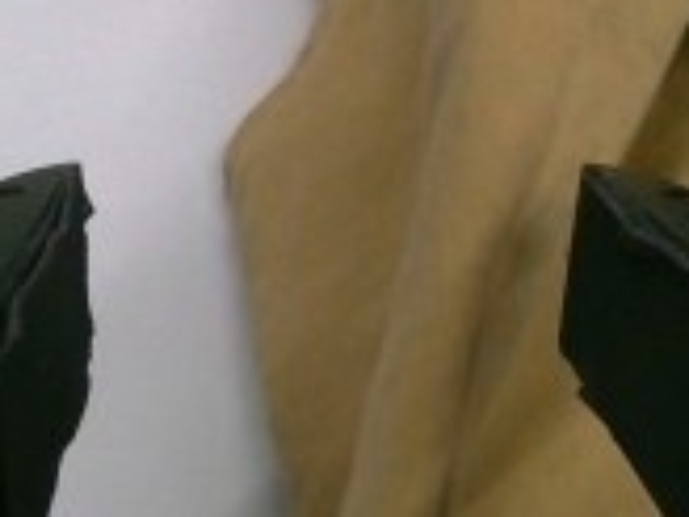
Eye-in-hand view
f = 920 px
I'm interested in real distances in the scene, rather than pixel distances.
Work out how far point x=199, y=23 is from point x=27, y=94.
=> 1.7 inches
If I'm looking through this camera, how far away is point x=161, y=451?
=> 6.0 inches
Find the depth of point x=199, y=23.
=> 8.1 inches
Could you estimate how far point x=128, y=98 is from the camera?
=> 7.5 inches
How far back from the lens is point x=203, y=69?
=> 7.8 inches
